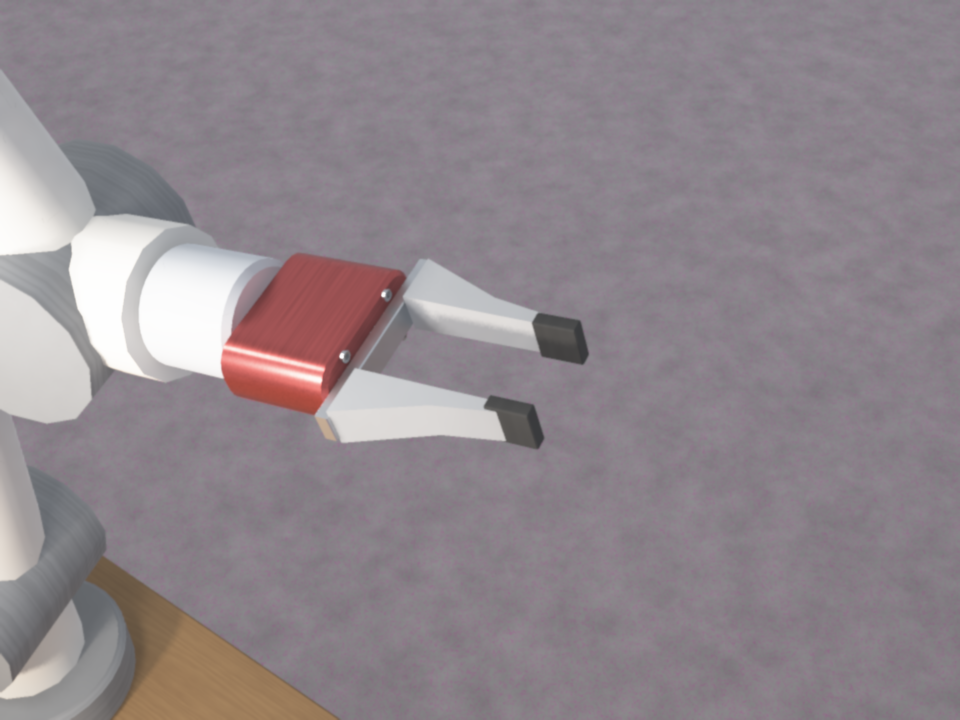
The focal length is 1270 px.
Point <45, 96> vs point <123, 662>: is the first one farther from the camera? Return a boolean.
true
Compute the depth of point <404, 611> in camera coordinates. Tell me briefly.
The depth is 196 cm.
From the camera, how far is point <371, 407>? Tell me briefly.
Its depth is about 47 cm.
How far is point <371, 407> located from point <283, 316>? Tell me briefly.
Best guess: 6 cm.
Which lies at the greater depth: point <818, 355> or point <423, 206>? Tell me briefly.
It would be point <423, 206>.
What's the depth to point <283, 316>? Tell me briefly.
Estimated at 51 cm.
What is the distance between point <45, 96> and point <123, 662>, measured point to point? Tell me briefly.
Somewhere around 259 cm.
